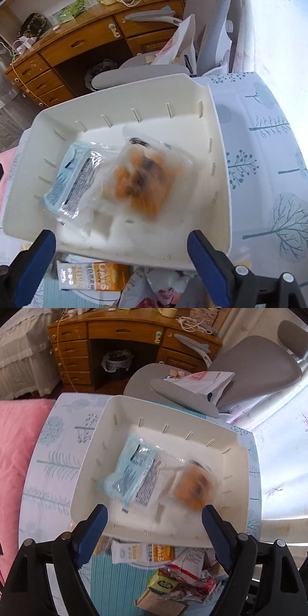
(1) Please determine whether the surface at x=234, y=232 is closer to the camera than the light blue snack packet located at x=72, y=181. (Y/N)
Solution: Y
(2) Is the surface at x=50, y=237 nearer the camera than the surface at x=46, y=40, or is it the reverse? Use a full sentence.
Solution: Depth-wise, of the surface at x=50, y=237 and the surface at x=46, y=40, the nearer is the surface at x=50, y=237.
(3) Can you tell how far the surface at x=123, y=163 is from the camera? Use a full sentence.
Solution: Measured from the camera, the surface at x=123, y=163 is 0.260 m away.
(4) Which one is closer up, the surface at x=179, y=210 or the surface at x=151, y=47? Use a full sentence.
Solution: Between the surface at x=179, y=210 and the surface at x=151, y=47, the one closer to the camera is the surface at x=179, y=210.
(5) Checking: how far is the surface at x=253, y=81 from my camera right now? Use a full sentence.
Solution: The camera sees the surface at x=253, y=81 at a depth of 0.336 m.
